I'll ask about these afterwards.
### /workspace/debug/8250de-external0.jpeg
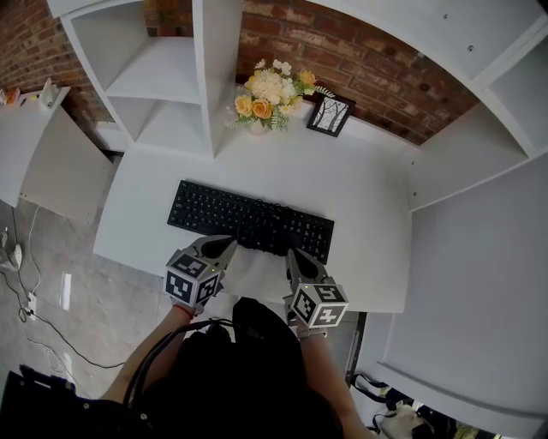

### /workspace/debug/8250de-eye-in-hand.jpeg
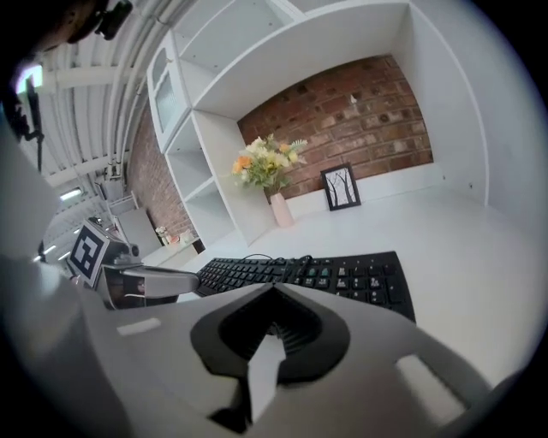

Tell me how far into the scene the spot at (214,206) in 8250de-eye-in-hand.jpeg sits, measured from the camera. It's roughly 24.4in from the lens.
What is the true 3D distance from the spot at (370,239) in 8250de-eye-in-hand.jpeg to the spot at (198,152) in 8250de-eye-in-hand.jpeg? Roughly 30.7in in a straight line.
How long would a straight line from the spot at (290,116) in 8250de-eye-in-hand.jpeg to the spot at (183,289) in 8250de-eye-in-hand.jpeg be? The distance is about 25.4in.
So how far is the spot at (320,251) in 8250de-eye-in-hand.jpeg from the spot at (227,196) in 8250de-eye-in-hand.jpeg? Approximately 12.0in.
